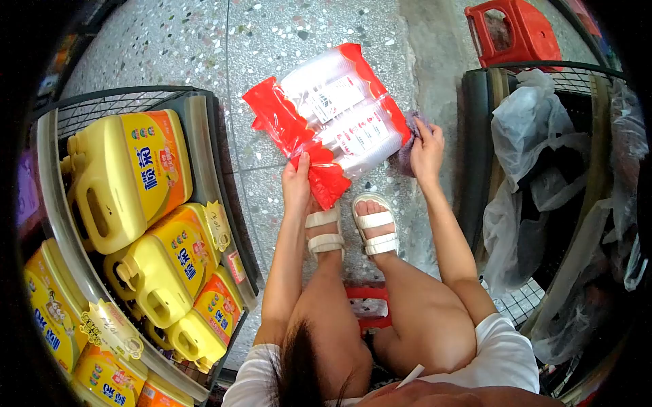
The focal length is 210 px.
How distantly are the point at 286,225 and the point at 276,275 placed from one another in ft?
0.314

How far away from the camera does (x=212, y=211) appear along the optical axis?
414 millimetres

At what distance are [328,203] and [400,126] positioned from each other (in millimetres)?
217

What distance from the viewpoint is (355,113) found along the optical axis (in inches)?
14.22

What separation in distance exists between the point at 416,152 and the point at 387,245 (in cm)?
26.6

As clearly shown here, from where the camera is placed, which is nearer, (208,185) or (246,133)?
(208,185)

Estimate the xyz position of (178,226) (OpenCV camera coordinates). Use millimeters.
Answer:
(-302, 39, 317)

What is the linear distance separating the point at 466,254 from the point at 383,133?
0.283 metres

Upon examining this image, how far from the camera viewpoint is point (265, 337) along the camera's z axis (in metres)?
0.296

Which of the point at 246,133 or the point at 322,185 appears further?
the point at 246,133

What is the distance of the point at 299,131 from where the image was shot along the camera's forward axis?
0.362 meters

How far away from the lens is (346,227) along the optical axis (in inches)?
24.09

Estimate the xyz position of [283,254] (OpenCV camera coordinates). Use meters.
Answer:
(-0.095, 0.086, 0.362)

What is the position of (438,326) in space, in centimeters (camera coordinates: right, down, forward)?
(13.1, 15.3, 21.1)

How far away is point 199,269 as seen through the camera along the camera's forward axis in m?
0.358

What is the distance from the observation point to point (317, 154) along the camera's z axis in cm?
38.7

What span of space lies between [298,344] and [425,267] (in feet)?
2.120

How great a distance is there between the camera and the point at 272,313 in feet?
1.068

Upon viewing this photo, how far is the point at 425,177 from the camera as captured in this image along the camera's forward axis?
1.210ft

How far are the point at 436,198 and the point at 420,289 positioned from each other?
0.559 ft
